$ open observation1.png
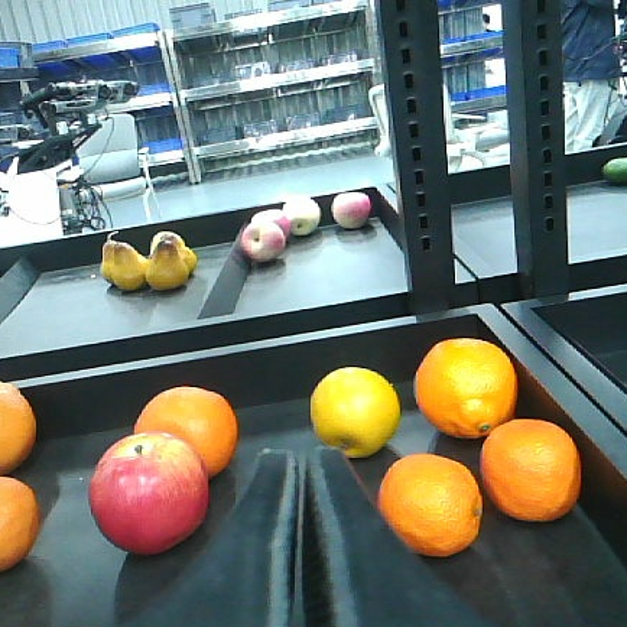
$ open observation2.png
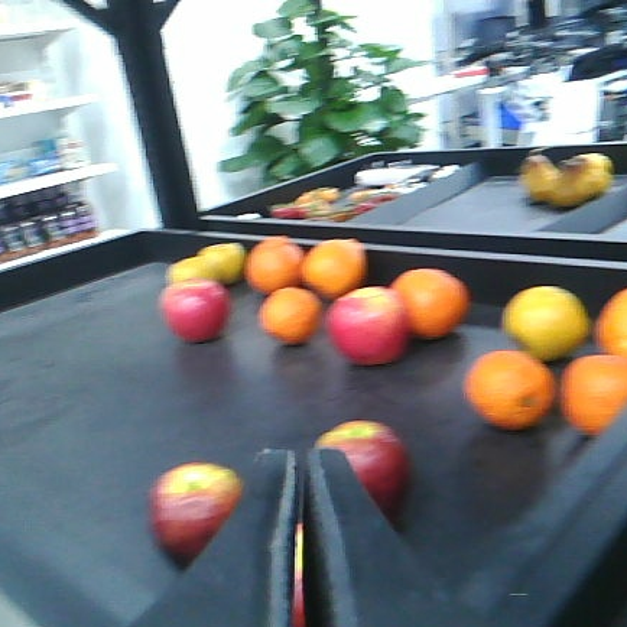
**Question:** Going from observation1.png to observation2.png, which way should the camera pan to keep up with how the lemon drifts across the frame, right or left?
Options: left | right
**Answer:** right

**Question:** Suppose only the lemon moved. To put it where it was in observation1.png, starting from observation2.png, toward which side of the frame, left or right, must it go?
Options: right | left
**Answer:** left

